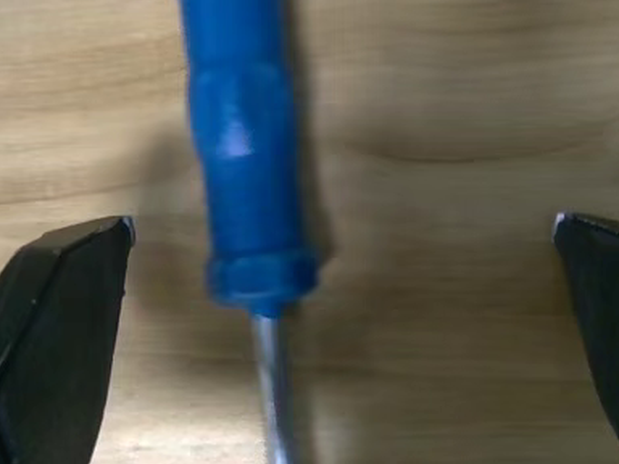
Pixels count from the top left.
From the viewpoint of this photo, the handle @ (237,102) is 4.0 inches away.
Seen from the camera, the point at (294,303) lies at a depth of 4.5 inches.
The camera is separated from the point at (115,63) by 4.7 inches.
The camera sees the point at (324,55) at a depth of 4.6 inches.
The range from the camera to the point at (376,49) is 4.6 inches.
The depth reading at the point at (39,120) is 4.8 inches.
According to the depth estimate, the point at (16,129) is 4.8 inches from the camera.
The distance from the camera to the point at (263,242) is 4.0 inches.
